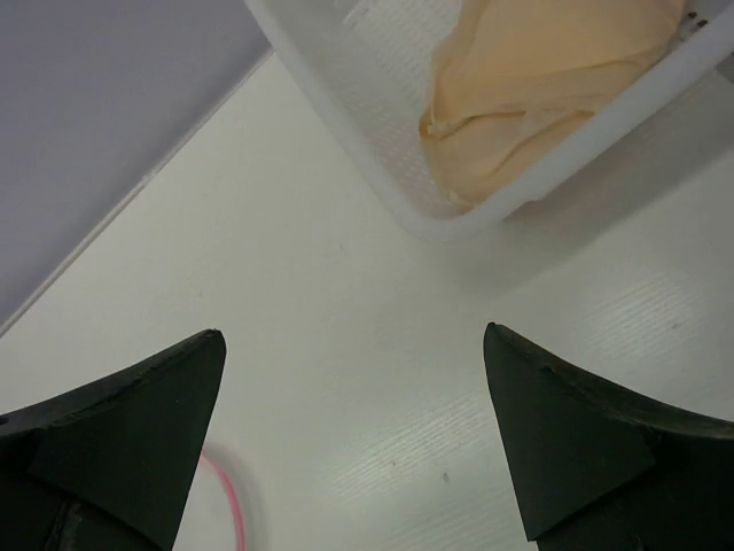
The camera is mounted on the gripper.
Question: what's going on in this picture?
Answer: a gripper's two dark fingers are over a white surface, with a white plastic basket holding some peach-coloured fabric at the top and a pink-rimmed item at the bottom left.

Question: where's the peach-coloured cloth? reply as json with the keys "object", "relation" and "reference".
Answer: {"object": "peach-coloured cloth", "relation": "in", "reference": "white plastic basket"}

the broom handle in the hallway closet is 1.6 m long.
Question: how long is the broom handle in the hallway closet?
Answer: the broom handle is 1.6 m long.

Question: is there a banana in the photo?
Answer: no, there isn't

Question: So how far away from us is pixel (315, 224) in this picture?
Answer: Approx. 41.7 centimeters.

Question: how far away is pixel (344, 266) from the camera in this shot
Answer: Approx. 39.1 centimeters.

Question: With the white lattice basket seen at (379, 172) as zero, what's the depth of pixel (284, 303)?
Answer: Approx. 15.1 centimeters.

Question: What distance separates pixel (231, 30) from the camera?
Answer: Approx. 48.0 centimeters.

